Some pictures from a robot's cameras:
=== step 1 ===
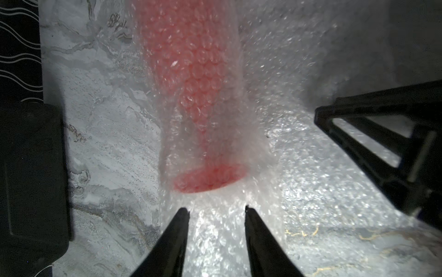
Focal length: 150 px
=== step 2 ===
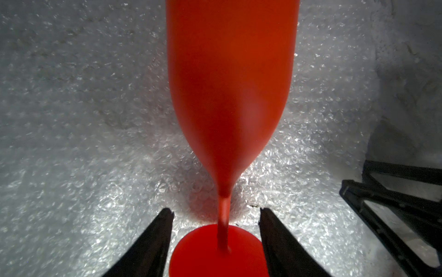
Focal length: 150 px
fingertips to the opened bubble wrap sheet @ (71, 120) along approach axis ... 6 cm.
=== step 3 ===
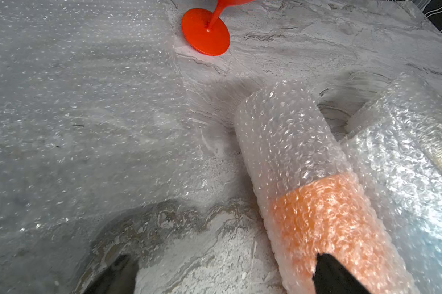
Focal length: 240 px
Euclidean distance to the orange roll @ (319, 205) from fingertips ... 11 cm.
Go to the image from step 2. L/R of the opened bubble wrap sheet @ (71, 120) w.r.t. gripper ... Left.
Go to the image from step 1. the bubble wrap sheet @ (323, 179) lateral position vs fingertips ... Right 11 cm.
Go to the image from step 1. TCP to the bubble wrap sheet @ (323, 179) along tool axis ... 6 cm.
